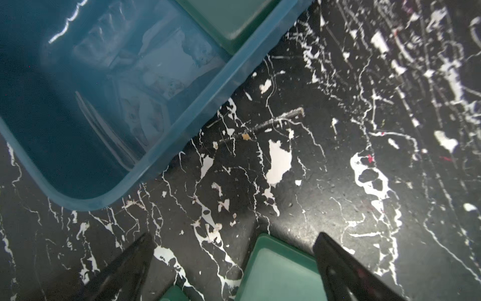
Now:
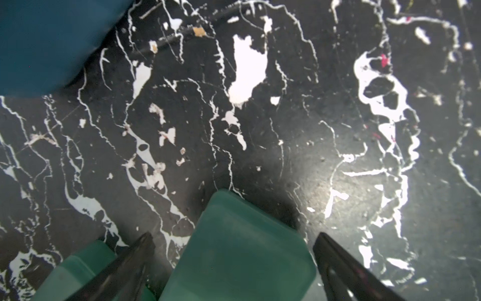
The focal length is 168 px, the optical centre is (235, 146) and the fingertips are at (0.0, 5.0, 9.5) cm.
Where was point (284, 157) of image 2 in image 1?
[306, 222]
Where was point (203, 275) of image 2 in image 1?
out of view
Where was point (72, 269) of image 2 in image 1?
out of view
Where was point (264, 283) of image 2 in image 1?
out of view
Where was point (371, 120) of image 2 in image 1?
[365, 197]
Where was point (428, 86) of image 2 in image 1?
[401, 176]
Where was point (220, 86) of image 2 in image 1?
[260, 172]
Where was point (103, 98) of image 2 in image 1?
[180, 177]
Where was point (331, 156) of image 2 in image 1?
[340, 222]
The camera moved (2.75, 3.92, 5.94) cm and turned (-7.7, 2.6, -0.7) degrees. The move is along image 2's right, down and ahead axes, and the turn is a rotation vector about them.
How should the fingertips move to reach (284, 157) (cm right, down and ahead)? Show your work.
Match in image 1: (306, 222)
Lens distortion: small, but non-square pixels can throw off triangulation
Depth by eye ≈ 11.1 cm
Right of the camera = (x − centre x) × depth / focal length = (284 − 235) × 11.1 / 168 = 3.2 cm
Down from the camera = (y − centre y) × depth / focal length = (157 − 146) × 11.1 / 168 = 0.7 cm
From the fingertips = (right, down, depth) − fingertips = (3.2, 0.7, 11.1) − (0.0, 5.0, 9.5) = (3.2, -4.3, 1.6) cm
Would closing now pinch that exact spot? no
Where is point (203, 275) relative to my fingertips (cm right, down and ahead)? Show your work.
Match in image 1: out of view, so can't triangulate
Depth by eye ≈ 9.3 cm
Right of the camera ≈ -1.7 cm
Down from the camera ≈ 6.7 cm
From the fingertips = (right, down, depth) − fingertips = (-1.7, 6.7, 9.3) − (0.0, 5.0, 9.5) = (-1.7, 1.7, -0.2) cm
Would closing now pinch that exact spot? maybe
